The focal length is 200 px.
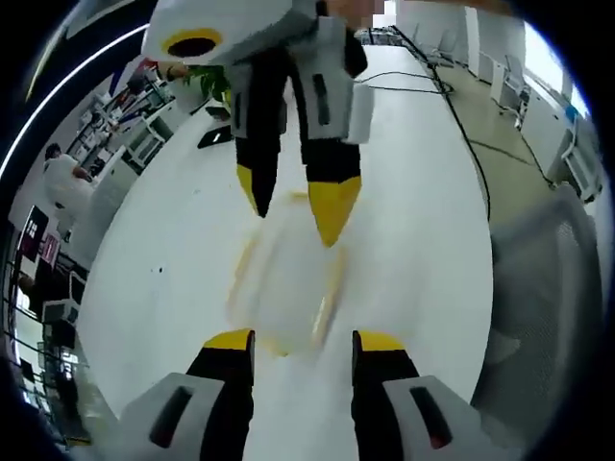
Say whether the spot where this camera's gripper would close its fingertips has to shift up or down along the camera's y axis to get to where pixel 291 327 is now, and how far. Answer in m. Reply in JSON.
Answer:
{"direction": "down", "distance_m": 0.065}

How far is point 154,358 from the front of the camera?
0.846 feet

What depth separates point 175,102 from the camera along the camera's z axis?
2.040 metres

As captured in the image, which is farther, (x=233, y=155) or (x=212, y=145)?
(x=212, y=145)

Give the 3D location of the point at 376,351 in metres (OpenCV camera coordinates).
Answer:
(0.033, 0.051, 0.077)

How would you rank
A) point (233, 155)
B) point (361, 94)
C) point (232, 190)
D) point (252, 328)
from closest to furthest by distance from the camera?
point (361, 94)
point (252, 328)
point (232, 190)
point (233, 155)

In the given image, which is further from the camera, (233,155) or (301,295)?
(233,155)

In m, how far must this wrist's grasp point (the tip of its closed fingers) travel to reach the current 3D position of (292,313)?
0.137

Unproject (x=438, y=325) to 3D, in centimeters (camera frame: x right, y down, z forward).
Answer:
(16.6, 10.8, 19.3)

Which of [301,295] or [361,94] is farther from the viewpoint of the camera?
[301,295]

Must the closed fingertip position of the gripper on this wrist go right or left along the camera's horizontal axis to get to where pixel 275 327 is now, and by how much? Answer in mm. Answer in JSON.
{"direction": "left", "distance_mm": 35}

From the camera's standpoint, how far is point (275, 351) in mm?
232

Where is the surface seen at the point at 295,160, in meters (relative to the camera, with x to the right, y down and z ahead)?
(-0.017, -0.157, 0.395)

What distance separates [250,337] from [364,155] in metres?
0.365

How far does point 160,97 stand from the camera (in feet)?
7.907

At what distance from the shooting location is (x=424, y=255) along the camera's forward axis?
240mm

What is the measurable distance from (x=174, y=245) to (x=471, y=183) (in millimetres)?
604

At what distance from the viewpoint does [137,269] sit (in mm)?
382

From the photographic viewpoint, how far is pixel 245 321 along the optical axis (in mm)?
260

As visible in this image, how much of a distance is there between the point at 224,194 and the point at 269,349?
316 millimetres

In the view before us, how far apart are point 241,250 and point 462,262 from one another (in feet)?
1.110

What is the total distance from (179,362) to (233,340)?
0.933ft

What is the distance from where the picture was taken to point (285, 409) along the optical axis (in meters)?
0.188

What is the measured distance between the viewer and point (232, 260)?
316mm

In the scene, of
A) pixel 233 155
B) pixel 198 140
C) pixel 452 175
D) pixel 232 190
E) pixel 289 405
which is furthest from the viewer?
pixel 198 140

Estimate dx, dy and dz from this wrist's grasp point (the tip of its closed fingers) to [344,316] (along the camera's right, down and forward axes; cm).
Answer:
(5.2, 4.6, 10.9)

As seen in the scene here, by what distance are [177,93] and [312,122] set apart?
152.5 centimetres
